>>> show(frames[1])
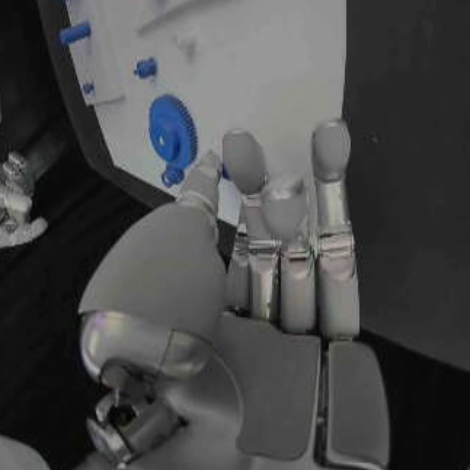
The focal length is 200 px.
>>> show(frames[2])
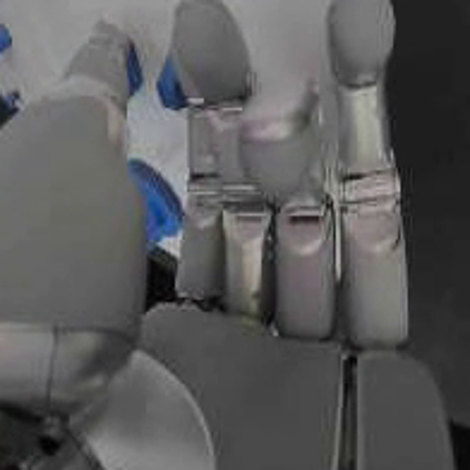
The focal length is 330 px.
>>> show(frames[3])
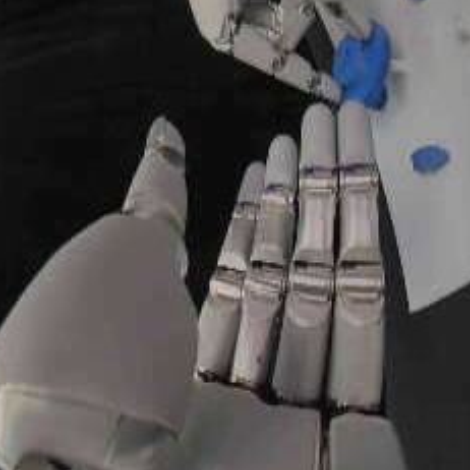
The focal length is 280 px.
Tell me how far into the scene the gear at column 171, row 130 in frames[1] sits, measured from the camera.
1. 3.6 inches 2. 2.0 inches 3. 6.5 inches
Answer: 3. 6.5 inches
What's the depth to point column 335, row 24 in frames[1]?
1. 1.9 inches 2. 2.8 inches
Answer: 2. 2.8 inches
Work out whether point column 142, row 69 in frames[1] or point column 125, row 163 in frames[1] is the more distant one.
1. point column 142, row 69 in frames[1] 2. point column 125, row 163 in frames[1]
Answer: 2. point column 125, row 163 in frames[1]
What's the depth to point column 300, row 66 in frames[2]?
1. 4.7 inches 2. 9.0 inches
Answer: 1. 4.7 inches
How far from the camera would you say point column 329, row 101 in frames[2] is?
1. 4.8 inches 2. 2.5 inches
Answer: 1. 4.8 inches
